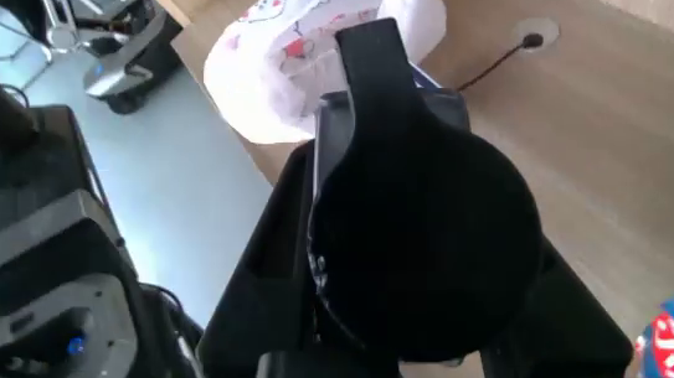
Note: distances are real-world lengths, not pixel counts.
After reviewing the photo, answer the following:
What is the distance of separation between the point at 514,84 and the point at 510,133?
0.069 metres

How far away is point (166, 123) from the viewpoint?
1981 millimetres

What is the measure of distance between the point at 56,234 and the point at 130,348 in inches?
6.99

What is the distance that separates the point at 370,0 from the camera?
60.5cm

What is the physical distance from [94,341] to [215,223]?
48.29 inches

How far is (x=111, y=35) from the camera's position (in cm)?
190.5

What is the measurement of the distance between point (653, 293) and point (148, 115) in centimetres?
215.4

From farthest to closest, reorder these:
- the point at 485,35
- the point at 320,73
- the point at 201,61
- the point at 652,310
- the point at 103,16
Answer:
the point at 103,16, the point at 201,61, the point at 320,73, the point at 485,35, the point at 652,310

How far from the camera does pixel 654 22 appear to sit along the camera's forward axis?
0.443 metres

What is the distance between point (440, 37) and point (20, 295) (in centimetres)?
61.9

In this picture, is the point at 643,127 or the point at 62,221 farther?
the point at 62,221

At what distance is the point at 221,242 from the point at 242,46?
114.0 cm

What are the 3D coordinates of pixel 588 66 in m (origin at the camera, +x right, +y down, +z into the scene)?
(0.297, -0.145, 0.462)

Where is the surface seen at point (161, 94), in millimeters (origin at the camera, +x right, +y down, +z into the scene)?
(-895, -485, 2083)

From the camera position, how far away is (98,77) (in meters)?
1.848

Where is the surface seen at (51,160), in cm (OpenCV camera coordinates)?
(-38.2, -3.9, 54.9)

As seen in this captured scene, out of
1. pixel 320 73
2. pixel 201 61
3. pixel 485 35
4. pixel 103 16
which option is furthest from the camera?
pixel 103 16

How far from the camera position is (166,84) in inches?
82.71

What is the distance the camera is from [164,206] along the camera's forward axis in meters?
1.769

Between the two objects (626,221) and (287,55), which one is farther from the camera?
(287,55)

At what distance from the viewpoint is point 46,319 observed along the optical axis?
43.7 centimetres

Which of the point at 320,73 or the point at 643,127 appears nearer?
the point at 643,127

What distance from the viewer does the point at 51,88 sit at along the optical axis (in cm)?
255.6
